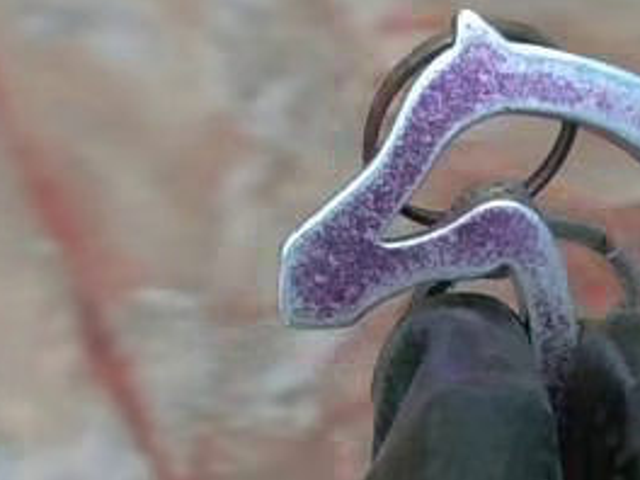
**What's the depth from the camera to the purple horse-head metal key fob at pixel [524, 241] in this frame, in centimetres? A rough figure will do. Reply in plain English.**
The purple horse-head metal key fob at pixel [524, 241] lies at roughly 9 centimetres from the camera.

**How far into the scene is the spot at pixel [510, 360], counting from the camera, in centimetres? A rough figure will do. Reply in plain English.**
The spot at pixel [510, 360] lies at roughly 8 centimetres from the camera.

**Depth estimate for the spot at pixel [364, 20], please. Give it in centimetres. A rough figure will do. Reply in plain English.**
The spot at pixel [364, 20] lies at roughly 39 centimetres from the camera.

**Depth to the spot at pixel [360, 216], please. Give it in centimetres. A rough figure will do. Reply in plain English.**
From the viewpoint of this photo, the spot at pixel [360, 216] is 9 centimetres away.

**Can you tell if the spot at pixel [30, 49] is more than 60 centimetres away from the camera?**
No.

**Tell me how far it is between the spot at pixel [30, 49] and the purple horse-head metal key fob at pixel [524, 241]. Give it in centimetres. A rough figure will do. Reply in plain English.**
In the real scene, the spot at pixel [30, 49] and the purple horse-head metal key fob at pixel [524, 241] are separated by 34 centimetres, point to point.

